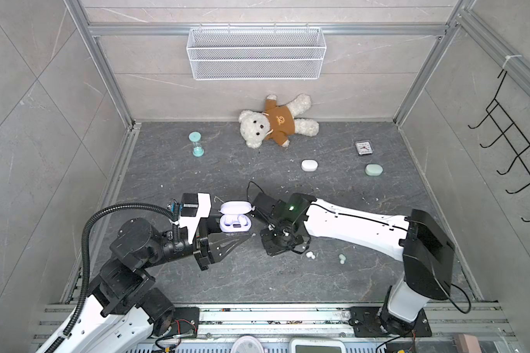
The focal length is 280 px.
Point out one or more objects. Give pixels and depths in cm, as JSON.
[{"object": "pink block", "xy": [468, 344], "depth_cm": 69.9}, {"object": "green earbud charging case", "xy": [372, 169], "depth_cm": 105.6}, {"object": "white earbud charging case", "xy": [307, 165], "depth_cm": 106.4}, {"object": "small square clock", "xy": [363, 147], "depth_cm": 111.1}, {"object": "white teddy bear brown shirt", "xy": [277, 123], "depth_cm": 112.6}, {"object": "white digital scale", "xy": [314, 350], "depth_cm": 67.6}]
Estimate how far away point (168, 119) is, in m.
1.26
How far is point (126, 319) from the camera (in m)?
0.61
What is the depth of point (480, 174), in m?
0.85
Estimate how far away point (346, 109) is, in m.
1.23
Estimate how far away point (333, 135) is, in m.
1.19
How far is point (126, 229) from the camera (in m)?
0.46
